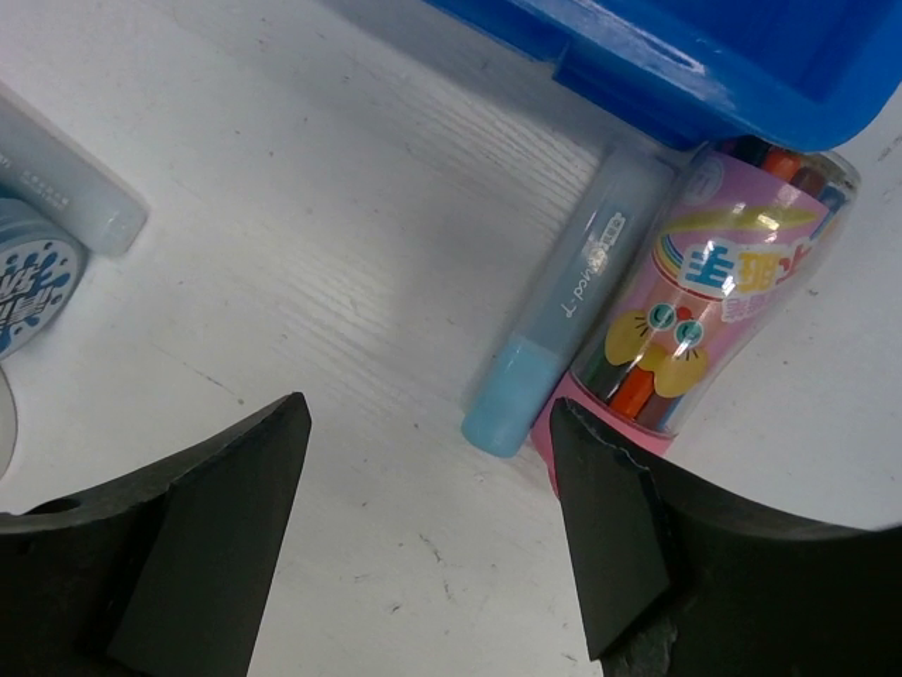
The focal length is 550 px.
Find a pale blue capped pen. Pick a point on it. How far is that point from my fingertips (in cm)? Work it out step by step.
Where the fingertips would meet: pixel (428, 408), depth ≈ 14.9 cm
Pale blue capped pen: pixel (571, 303), depth ≈ 19.0 cm
Ahead = object depth - fingertip depth = 19.0 - 14.9 = 4.1 cm
Right of the fingertips ≈ 4.7 cm
Down from the fingertips ≈ -3.1 cm
Total distance = √(ahead² + right² + down²) = √(4.1² + 4.7² + (-3.1)²) = 7.0 cm
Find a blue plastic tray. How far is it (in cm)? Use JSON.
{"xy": [733, 57], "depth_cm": 10.7}
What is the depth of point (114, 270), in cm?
21.3
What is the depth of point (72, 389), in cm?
22.9
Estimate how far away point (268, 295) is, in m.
0.21
